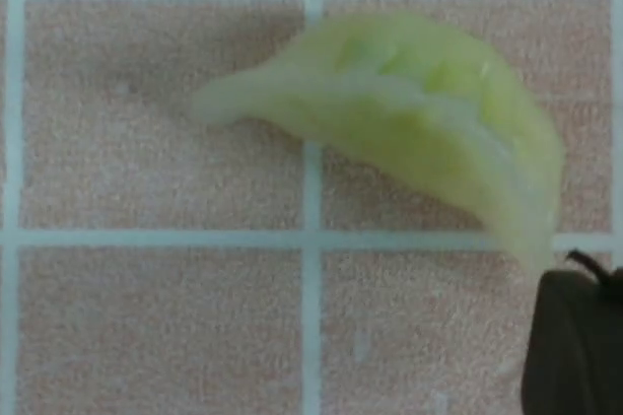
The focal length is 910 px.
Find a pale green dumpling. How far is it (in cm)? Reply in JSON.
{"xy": [398, 111], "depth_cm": 12.7}
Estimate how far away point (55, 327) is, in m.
0.148
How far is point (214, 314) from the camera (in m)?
0.147
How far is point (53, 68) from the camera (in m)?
0.150
